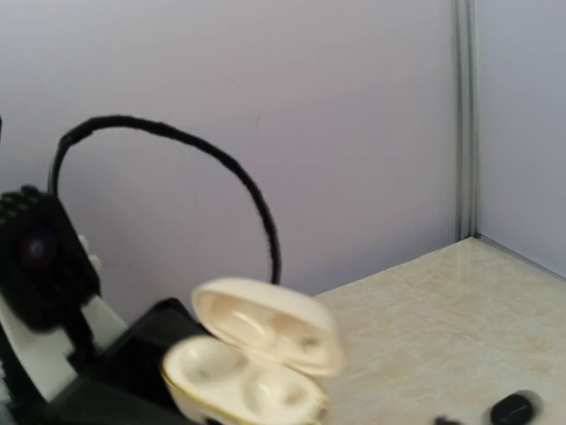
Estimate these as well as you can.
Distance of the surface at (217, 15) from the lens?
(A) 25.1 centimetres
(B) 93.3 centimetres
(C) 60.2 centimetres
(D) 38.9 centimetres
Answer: C
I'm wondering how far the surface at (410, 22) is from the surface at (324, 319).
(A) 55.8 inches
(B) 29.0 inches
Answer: B
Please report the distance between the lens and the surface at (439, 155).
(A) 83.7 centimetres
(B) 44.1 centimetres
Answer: A
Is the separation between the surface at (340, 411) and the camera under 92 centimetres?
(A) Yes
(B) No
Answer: A
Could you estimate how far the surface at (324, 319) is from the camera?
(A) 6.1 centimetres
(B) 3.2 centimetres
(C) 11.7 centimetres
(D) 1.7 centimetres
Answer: C
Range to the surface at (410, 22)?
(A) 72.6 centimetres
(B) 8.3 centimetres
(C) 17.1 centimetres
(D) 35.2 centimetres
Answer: A
